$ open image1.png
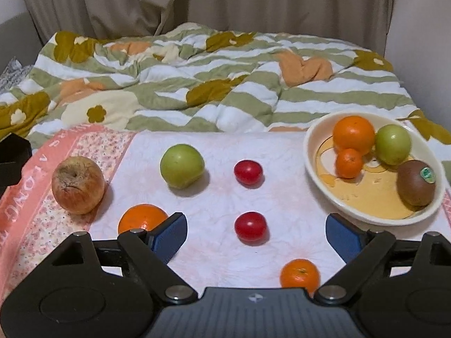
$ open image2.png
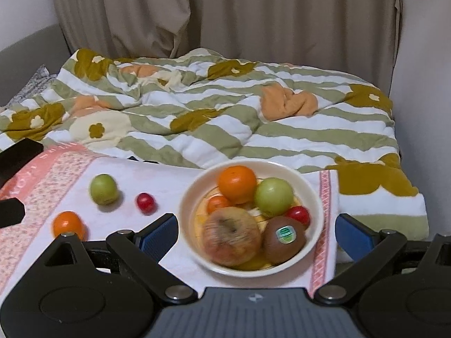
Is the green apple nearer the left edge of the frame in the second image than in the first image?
no
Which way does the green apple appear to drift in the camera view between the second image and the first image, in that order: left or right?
left
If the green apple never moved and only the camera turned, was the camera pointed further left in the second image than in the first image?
yes
